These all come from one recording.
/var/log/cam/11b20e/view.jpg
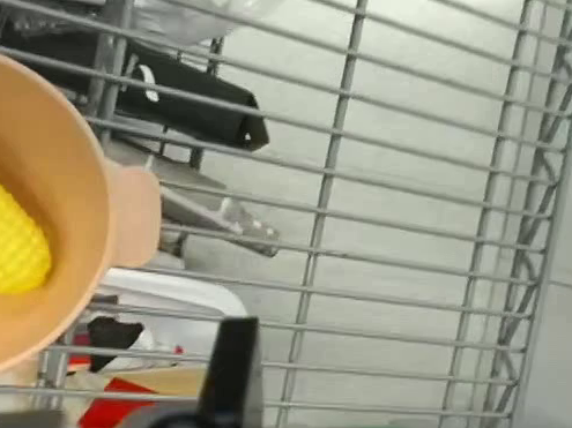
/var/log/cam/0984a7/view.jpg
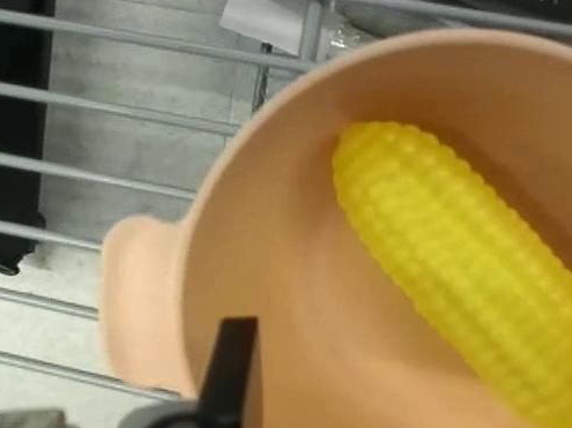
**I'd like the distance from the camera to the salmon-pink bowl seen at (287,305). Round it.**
21cm.

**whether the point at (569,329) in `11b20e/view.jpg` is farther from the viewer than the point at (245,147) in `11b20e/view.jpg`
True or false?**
True.

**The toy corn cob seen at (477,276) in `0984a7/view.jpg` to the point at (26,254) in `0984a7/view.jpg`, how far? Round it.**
84cm.

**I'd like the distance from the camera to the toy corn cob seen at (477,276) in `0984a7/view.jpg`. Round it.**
18cm.

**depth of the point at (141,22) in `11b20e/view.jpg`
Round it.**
82cm.

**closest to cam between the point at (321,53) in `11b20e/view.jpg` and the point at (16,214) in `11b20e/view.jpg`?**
The point at (16,214) in `11b20e/view.jpg`.

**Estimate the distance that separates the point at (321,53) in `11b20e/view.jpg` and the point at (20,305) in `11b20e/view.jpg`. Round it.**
81cm.

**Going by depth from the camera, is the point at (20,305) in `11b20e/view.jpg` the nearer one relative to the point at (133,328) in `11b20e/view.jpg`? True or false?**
True.

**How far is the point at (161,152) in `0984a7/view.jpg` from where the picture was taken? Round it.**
96cm.

